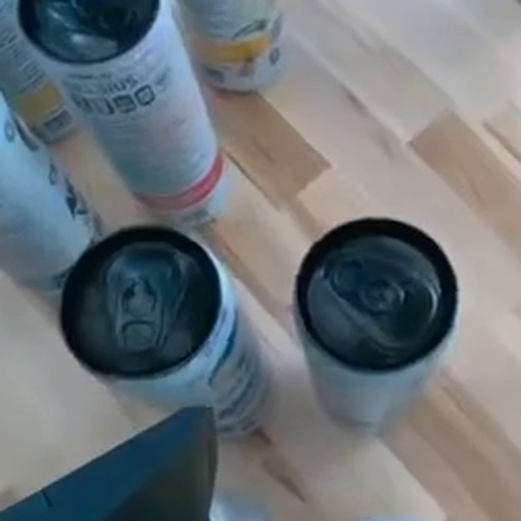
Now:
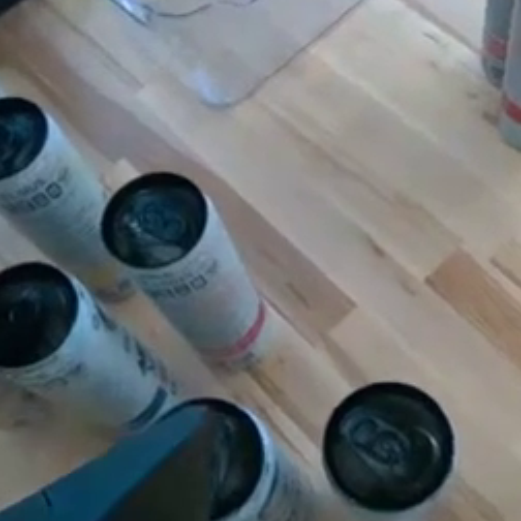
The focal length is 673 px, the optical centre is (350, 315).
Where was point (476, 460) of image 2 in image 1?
[456, 344]
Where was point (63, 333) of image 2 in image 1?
out of view
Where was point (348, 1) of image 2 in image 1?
out of view
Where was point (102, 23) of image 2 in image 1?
out of view
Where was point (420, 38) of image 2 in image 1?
out of view
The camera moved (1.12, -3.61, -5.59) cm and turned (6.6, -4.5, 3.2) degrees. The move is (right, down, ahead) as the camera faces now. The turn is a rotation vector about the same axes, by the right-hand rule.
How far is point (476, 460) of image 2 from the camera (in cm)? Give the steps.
Same point in image 1: (456, 344)
Lens distortion: small
With the camera's turn undone = (456, 344) rotated by (-6.6, 4.5, -3.2) degrees = (516, 416)
Disparity in y = 416 − 460 = -44 px
Pixels from centre = 416 − 315 = 101 px
Depth = (focal length × move down − pixels from centre × move ahead) ÷ disparity = (673 × (-3.61) − 101 × (-5.59)) ÷ (-44) = (-2429.53 − (-564.59)) ÷ (-44) = -1864.94 ÷ (-44) = 42.4 cm
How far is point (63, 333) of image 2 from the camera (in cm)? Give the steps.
Same point in image 1: out of view, so can't triangulate
Depth by eye ≈ 31.1 cm
